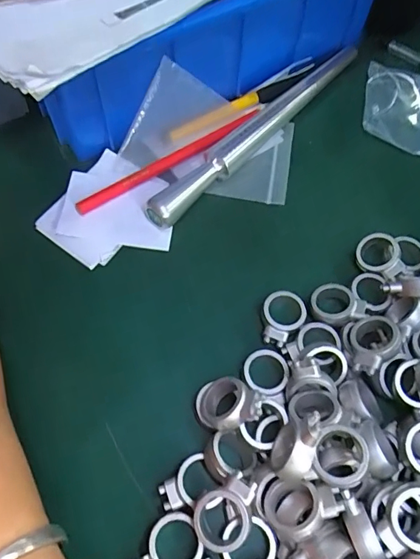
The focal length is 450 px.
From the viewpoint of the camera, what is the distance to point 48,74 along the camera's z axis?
0.233 m

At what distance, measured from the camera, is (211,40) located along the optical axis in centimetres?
29.0

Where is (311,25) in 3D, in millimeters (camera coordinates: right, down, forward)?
(75, -189, 332)

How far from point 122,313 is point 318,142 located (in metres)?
0.202

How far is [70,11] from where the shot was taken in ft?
0.903

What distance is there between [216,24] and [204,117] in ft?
0.218

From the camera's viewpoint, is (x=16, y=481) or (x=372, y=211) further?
(x=372, y=211)

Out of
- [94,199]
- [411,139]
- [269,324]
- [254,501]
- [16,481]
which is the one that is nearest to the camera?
[16,481]

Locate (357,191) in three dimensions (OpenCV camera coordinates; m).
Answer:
(0.115, -0.069, 0.348)

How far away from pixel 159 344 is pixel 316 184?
0.559 ft

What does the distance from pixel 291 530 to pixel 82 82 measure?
0.255 metres

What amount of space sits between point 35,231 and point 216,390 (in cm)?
16.2

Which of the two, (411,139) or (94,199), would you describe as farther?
(411,139)

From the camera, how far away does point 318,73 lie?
351mm

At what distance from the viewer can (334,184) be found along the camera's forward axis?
34.4cm

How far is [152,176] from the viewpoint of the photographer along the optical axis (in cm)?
31.5

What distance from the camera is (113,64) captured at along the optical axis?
25.8 centimetres

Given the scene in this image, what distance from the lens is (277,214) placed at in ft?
1.029

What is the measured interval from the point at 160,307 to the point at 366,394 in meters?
0.129

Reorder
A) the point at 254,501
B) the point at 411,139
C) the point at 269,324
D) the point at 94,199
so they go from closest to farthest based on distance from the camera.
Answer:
the point at 254,501 → the point at 269,324 → the point at 94,199 → the point at 411,139

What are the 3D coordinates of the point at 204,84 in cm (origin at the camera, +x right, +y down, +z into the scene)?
(-0.4, -14.0, 32.1)

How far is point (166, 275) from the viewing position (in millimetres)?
287

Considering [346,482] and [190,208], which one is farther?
[190,208]
